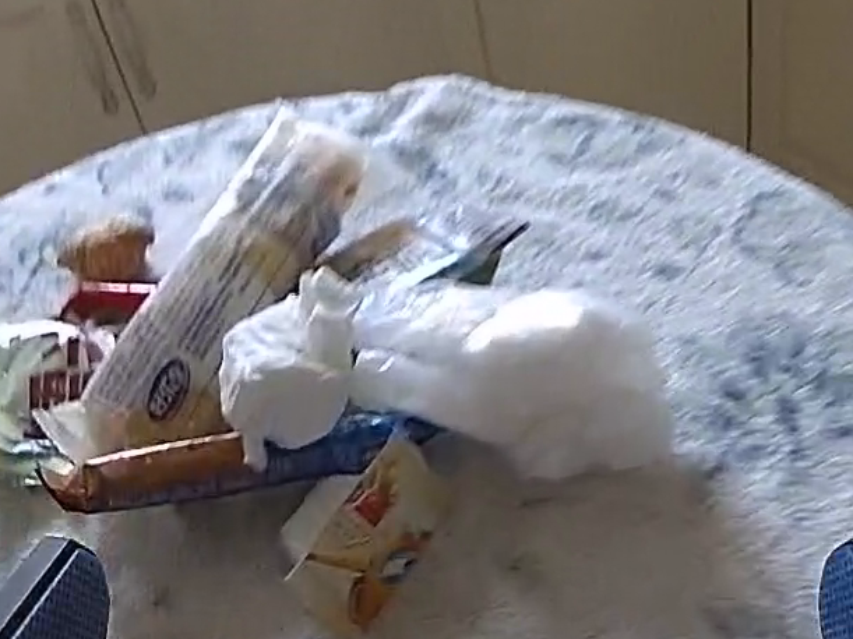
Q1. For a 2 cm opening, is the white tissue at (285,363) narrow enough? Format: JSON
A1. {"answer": false}

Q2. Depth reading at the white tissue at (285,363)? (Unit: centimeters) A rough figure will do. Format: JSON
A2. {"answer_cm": 19}

